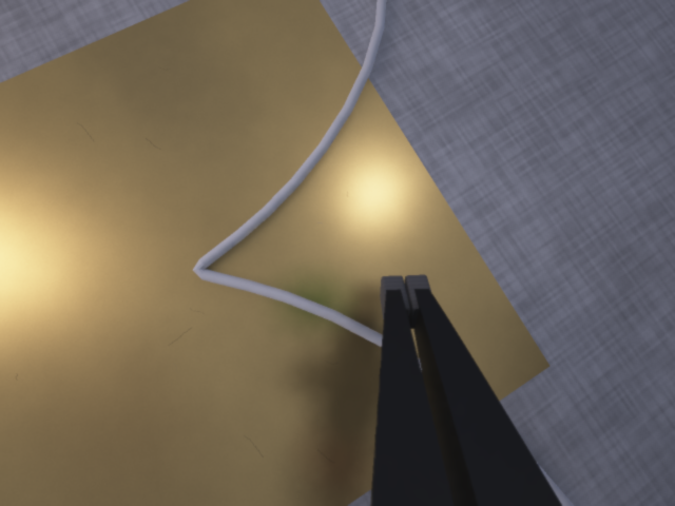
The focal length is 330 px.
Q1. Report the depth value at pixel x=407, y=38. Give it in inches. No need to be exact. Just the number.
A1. 7

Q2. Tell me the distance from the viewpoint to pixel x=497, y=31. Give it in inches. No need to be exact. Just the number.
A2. 8

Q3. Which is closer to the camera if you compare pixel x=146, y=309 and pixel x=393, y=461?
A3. pixel x=393, y=461

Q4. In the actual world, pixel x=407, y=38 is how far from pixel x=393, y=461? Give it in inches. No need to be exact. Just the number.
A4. 8

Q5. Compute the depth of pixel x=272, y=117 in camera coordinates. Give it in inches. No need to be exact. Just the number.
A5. 7

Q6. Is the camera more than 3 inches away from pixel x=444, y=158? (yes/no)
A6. yes

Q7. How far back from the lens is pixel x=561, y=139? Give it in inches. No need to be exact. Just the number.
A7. 7

